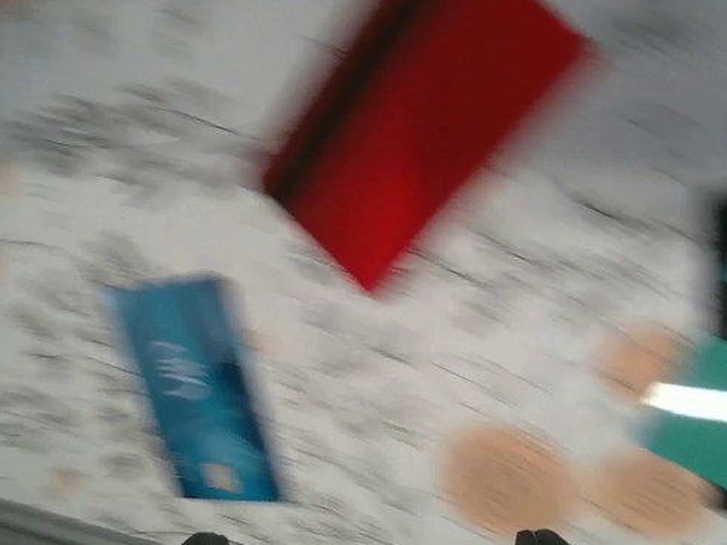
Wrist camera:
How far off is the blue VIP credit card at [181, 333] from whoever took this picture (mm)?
217 mm
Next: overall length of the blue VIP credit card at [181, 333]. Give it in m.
0.084 m
